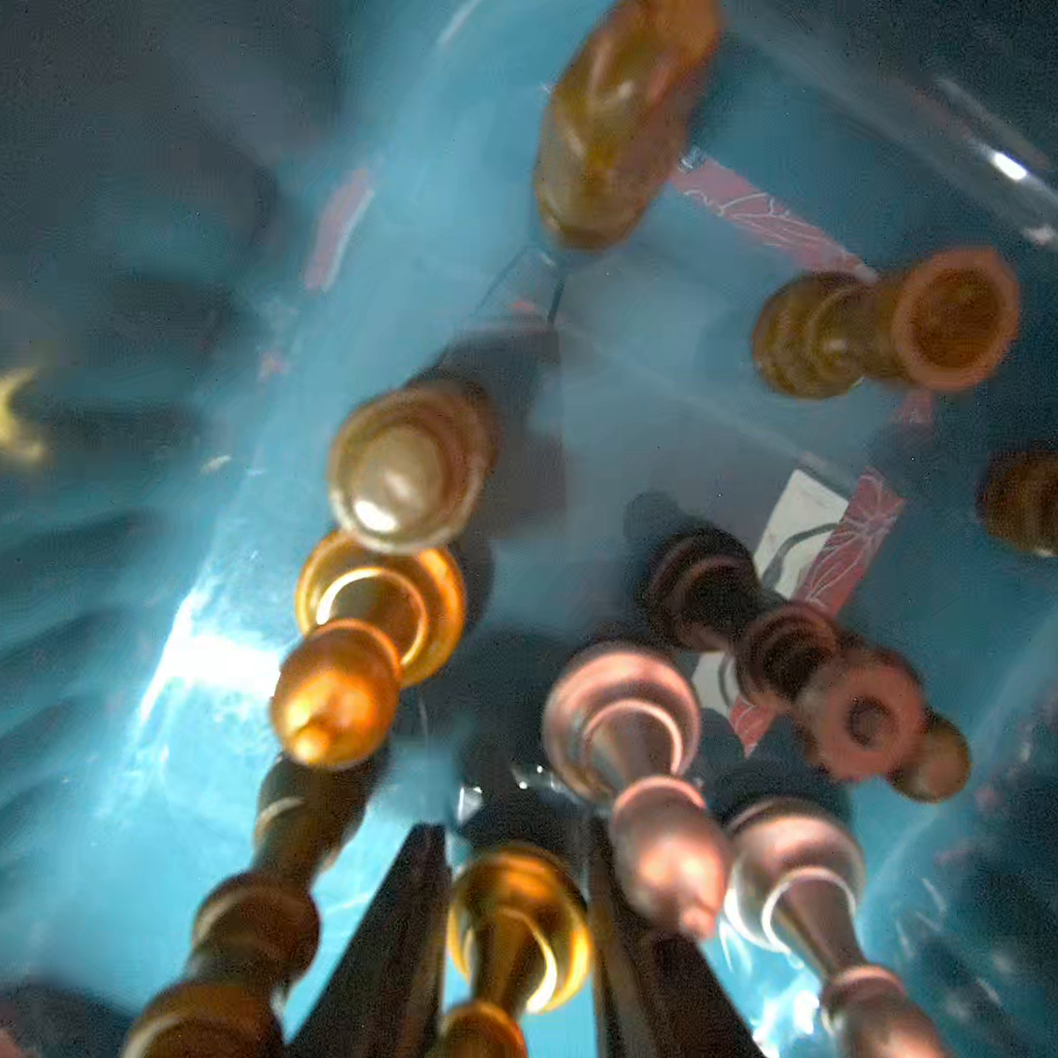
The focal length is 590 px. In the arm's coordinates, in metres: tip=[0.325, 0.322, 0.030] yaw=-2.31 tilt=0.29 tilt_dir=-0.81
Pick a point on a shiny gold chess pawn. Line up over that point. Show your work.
Shiny gold chess pawn: at (516, 924)
Spot straight below the gripper: (521, 803)
Error right in the image ≈ -0.001 m
Error up in the image ≈ -0.011 m
Image right, in the arm's axes = (cos(yaw), sin(yaw)) = (cos(-2.31), sin(-2.31)) = (-0.674, -0.739)
Image up, in the arm's axes = (-sin(yaw), cos(yaw)) = (0.739, -0.674)
Move = error right × image right + error up × image up = -0.001 × (-0.674, -0.739) + (-0.011) × (0.739, -0.674) = (-0.007, 0.008) m
New position = tip + move = (0.325, 0.322) + (-0.007, 0.008) = (0.318, 0.330) m
Distance to move = √((-0.007)² + 0.008²) = 0.011 m
Already lined up (within 0.02 m)? 0.011 < 0.02, so yes
